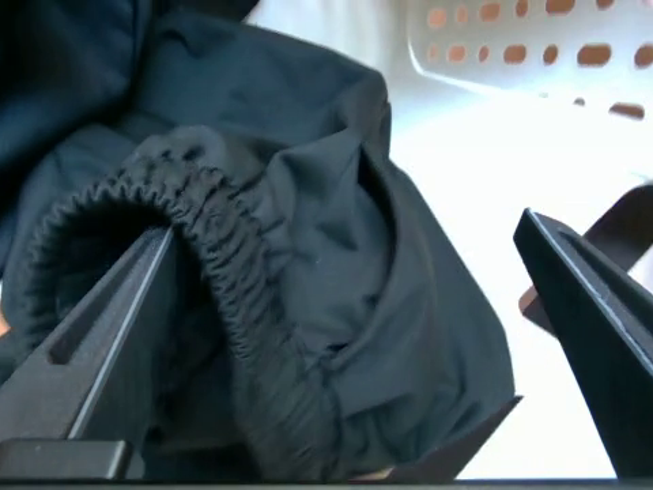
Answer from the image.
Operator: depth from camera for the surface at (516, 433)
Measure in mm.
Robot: Around 665 millimeters.
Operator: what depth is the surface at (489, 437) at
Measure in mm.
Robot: Around 688 millimeters.
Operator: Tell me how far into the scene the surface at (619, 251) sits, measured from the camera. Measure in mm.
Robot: Around 680 millimeters.
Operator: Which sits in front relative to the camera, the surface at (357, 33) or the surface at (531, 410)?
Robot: The surface at (357, 33).
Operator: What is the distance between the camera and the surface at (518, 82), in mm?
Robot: Around 343 millimeters.
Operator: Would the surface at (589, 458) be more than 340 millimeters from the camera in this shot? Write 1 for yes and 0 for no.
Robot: 1
